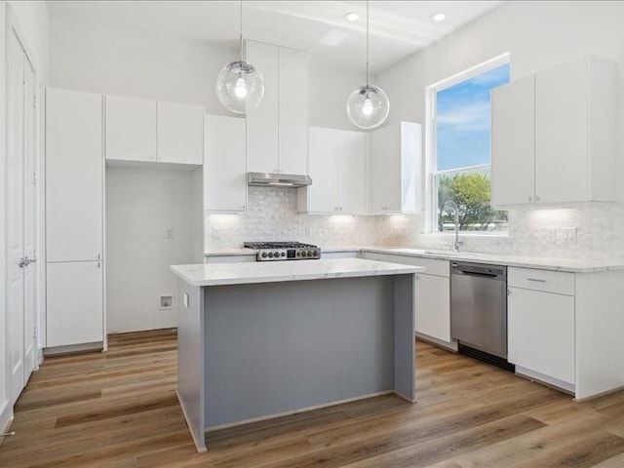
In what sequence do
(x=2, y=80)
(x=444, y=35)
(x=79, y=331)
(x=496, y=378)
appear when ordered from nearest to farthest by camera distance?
(x=2, y=80)
(x=496, y=378)
(x=79, y=331)
(x=444, y=35)

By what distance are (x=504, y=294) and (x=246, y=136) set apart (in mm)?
3177

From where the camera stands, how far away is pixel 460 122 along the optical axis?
4.79 m

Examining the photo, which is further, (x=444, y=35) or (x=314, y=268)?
(x=444, y=35)

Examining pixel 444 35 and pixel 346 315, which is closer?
pixel 346 315

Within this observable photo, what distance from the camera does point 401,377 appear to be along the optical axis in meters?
3.00

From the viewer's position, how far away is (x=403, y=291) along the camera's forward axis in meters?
2.99

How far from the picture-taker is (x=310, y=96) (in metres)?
5.75

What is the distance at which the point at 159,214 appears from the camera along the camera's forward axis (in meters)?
4.90

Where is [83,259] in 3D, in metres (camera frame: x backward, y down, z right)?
(-4.00, 0.24, -2.16)

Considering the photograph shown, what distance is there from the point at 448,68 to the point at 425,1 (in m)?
0.96

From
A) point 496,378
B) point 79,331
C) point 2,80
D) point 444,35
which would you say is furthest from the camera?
point 444,35

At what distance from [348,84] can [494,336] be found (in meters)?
3.97

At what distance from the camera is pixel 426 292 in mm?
4301

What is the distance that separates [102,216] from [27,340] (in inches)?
50.6

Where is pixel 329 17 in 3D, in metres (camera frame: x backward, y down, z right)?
(-4.40, -2.26, 0.18)

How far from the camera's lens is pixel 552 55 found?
374cm

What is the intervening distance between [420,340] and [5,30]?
4285mm

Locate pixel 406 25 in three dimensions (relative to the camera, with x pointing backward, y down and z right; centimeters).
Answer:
(-460, -227, 102)

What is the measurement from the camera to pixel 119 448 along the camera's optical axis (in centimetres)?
229

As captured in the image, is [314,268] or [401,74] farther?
[401,74]

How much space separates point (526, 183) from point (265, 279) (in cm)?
250

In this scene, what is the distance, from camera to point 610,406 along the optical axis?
9.37 feet
